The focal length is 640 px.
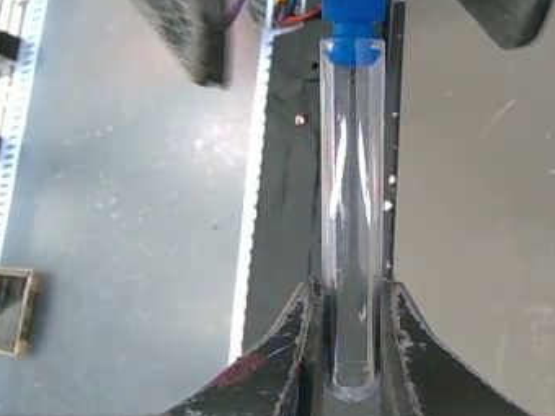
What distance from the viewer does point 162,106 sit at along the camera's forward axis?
1.886ft

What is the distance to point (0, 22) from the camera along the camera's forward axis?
81.6 cm

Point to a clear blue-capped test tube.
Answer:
[351, 155]

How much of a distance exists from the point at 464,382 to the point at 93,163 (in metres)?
0.574

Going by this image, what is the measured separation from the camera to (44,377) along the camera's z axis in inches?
23.57

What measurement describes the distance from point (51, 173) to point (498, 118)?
0.462 m

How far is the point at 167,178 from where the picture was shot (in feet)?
1.796

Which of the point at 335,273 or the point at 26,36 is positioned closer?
the point at 335,273

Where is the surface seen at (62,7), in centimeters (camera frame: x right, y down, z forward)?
(-22.9, -21.8, 73.3)

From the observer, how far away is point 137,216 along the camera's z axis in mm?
562

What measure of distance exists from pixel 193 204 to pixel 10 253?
0.261 m

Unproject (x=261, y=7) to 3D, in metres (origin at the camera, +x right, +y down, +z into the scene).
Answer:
(-0.011, -0.161, 0.520)

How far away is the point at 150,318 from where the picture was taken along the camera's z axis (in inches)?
20.55

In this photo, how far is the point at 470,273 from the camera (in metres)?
0.356

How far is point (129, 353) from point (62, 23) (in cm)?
38.4

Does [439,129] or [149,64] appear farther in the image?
[149,64]

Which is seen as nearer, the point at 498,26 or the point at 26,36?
the point at 498,26

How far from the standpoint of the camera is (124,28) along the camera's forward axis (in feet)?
2.107
